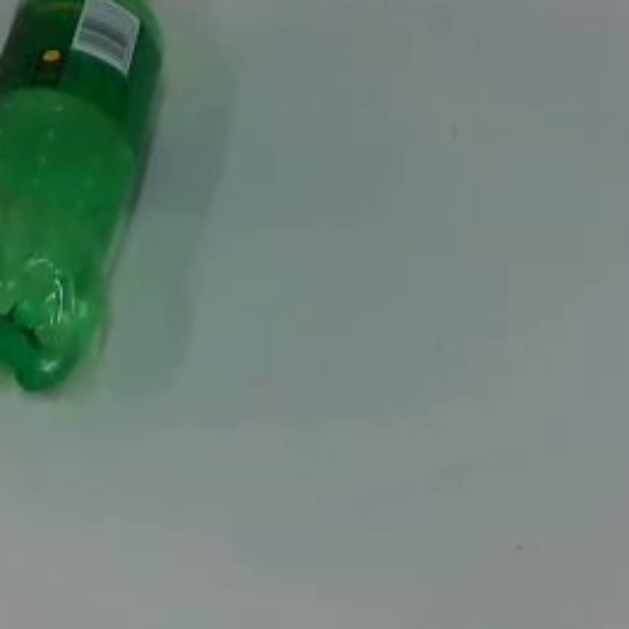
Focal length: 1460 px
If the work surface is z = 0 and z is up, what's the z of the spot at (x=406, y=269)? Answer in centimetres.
0 centimeters
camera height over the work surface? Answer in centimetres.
39 centimeters
